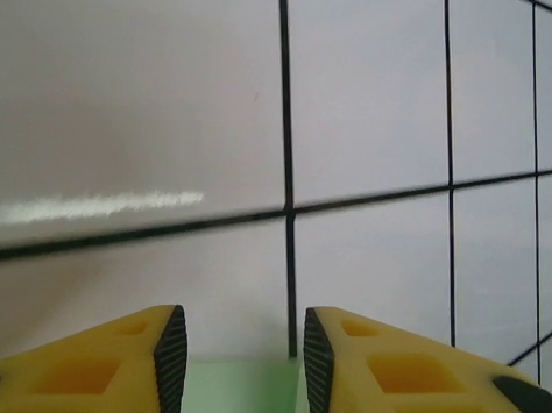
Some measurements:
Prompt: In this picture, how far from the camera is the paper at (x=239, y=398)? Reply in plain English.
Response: Relative to the camera, the paper at (x=239, y=398) sits at a depth of 13.1 centimeters.

